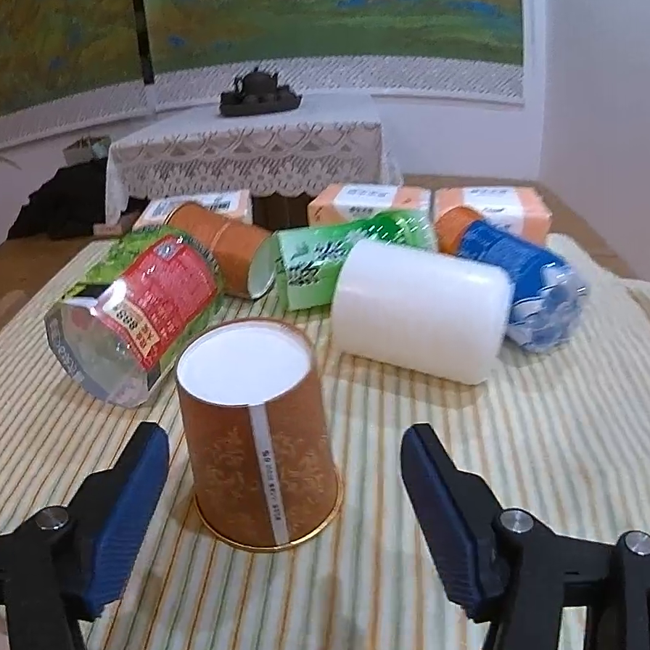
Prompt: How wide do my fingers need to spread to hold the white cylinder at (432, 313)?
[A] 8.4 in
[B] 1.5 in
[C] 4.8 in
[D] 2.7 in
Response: [D]

